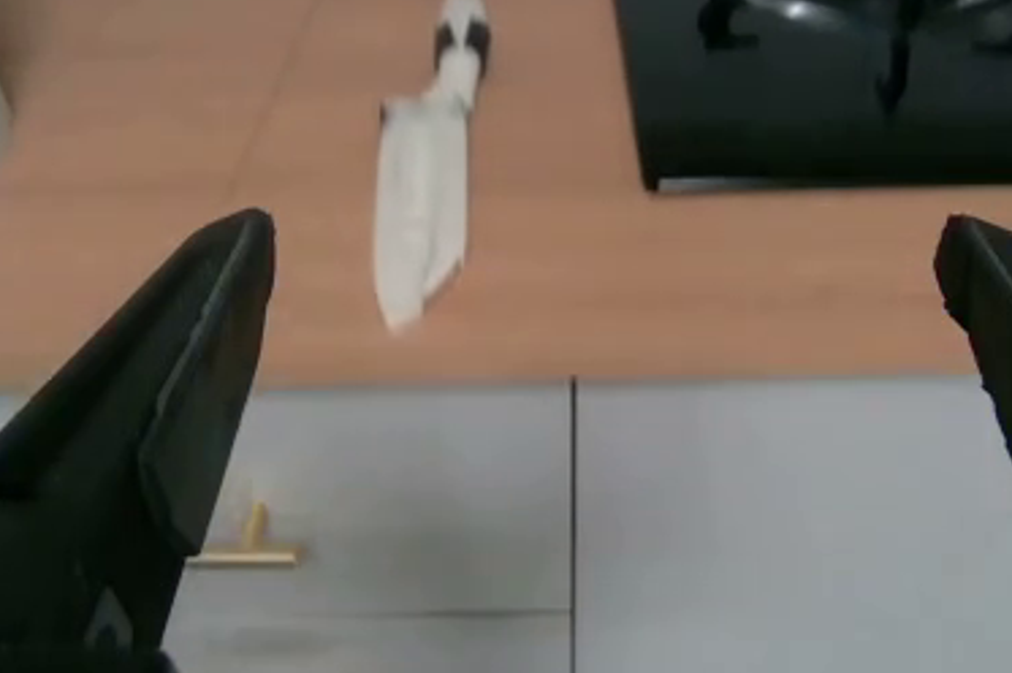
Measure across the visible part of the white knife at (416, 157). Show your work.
Real span ~ 4.3 cm
Edge pixels: (378, 153), (467, 164)
Apparent span = sqrt((467 - 378)**2 + (164 - 153)**2) = 90 px
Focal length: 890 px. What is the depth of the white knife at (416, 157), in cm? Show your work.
Distance from the camera = focal length * real span / apparent span = 890 * 4.3 / 90 = 42.5 cm
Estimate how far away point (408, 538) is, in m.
0.453
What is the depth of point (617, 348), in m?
0.338
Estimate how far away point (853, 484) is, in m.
0.427
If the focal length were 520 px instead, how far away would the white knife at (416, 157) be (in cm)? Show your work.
Distance from the camera = focal length * real span / apparent span = 520 * 4.3 / 90 = 24.8 cm
